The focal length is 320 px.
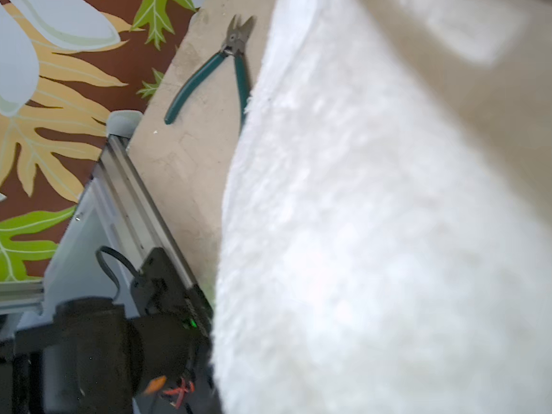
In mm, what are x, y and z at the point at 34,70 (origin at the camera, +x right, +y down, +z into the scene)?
(-284, -149, 354)

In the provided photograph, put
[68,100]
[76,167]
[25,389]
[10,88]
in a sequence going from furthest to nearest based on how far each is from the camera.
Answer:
1. [76,167]
2. [68,100]
3. [10,88]
4. [25,389]

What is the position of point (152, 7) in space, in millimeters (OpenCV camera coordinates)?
(-161, -242, 397)

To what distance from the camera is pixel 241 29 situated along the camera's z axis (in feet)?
1.107

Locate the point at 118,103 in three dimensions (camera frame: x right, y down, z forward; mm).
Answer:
(-229, -141, 446)

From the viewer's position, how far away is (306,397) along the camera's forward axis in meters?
0.075

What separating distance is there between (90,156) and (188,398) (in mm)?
350

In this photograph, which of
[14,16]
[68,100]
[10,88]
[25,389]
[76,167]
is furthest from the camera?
[76,167]

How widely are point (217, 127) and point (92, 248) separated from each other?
0.903 ft

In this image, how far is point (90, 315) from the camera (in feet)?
0.755

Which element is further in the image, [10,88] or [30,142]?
[30,142]

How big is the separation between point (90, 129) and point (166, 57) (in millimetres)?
147

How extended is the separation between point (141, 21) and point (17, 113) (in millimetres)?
187

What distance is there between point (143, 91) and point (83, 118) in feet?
0.299

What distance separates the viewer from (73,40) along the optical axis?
36.2 cm

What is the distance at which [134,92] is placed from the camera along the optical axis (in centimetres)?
45.3

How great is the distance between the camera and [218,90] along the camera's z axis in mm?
350

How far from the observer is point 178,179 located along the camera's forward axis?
374 millimetres

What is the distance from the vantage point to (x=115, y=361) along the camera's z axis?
23.4 centimetres

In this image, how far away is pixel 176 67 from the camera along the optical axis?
398 mm

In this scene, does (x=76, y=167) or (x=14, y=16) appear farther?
(x=76, y=167)

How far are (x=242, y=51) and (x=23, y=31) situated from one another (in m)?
0.241

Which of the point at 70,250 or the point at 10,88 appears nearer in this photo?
the point at 10,88
